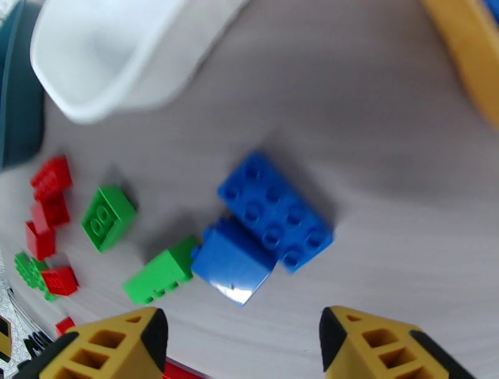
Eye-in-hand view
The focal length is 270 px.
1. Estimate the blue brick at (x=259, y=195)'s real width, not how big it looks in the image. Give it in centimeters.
The breadth of the blue brick at (x=259, y=195) is about 3.2cm.
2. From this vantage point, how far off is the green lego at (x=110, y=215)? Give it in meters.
The green lego at (x=110, y=215) has a depth from the camera of 0.172m.
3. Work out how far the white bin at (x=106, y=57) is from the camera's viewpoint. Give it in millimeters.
The estimated depth of the white bin at (x=106, y=57) from the camera is 171mm.
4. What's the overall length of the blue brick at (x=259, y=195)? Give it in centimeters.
Measured along its longest side, the blue brick at (x=259, y=195) is about 6.2cm.
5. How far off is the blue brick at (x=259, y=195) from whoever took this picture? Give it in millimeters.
From the viewpoint of this photo, the blue brick at (x=259, y=195) is 135mm away.
